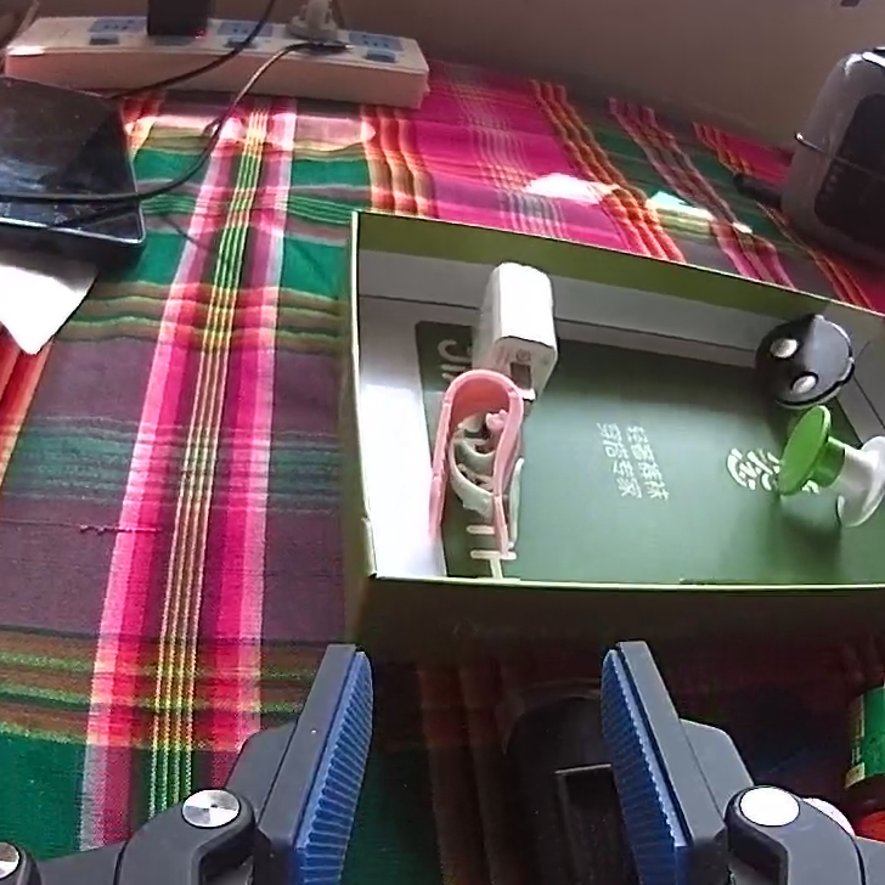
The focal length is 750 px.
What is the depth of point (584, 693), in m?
0.158
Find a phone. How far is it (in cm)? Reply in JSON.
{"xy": [40, 141], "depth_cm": 25.3}
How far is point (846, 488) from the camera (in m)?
0.237
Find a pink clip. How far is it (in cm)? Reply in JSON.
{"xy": [479, 394], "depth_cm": 20.5}
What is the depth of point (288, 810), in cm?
7.7
